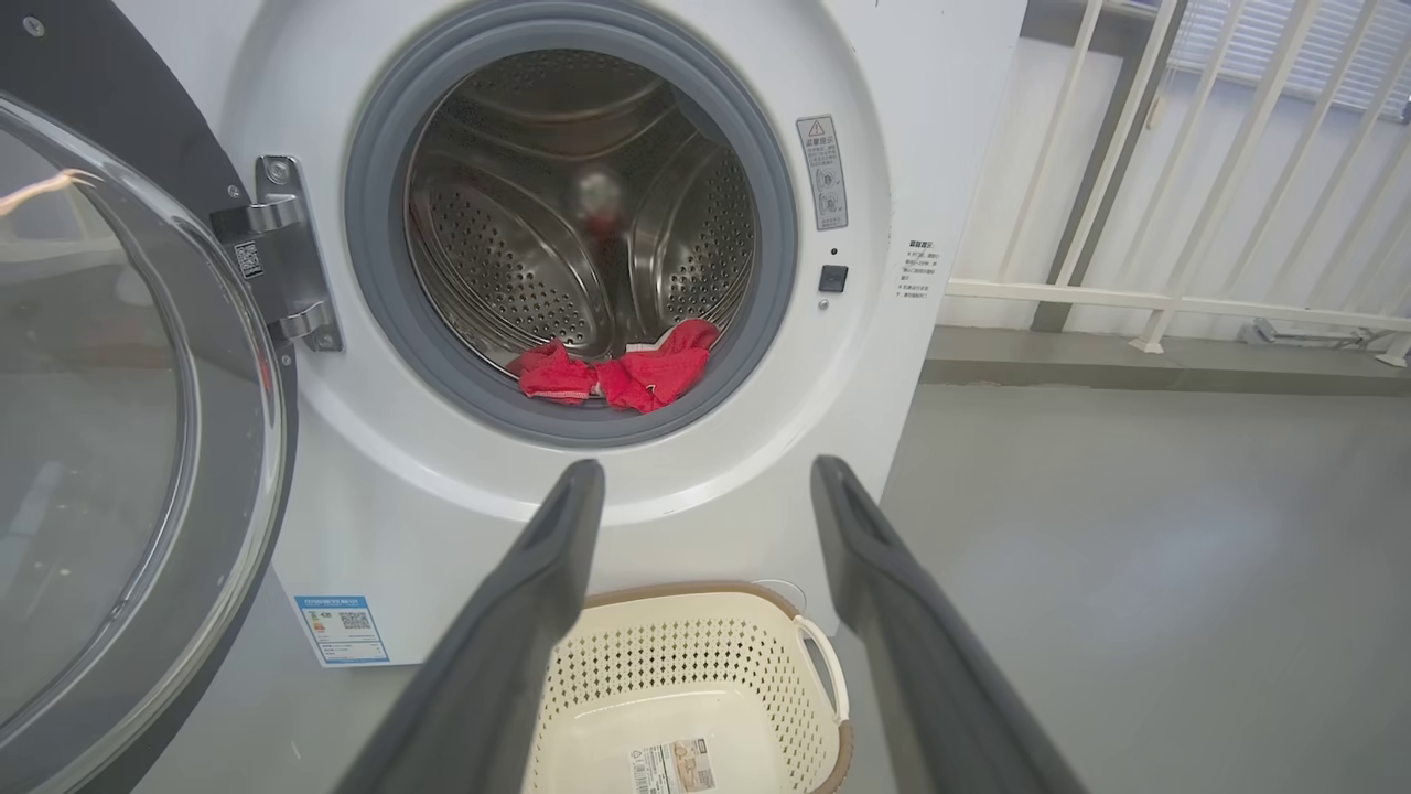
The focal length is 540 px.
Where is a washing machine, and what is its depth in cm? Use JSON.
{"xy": [355, 194], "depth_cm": 35.1}
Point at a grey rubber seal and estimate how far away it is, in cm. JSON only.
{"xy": [492, 31], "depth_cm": 31.9}
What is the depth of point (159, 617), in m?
0.234
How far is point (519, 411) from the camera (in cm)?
45.5
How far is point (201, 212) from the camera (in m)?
0.275
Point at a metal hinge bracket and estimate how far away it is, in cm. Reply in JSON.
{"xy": [267, 229], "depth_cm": 32.7}
